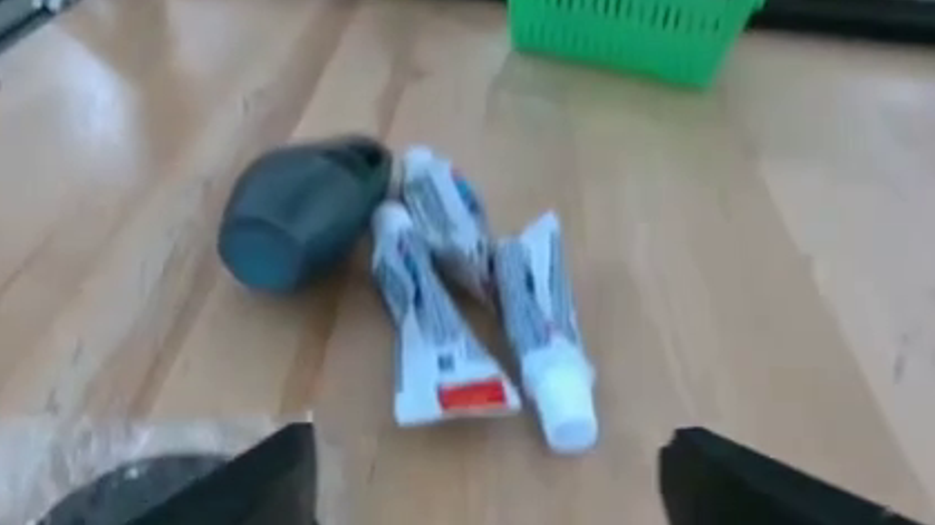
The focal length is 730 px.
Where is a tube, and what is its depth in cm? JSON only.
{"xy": [534, 287], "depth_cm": 23.9}
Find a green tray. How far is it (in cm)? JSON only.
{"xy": [632, 1], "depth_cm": 40.7}
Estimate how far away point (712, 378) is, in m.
0.24
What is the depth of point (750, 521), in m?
0.08
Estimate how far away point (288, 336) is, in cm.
24.3
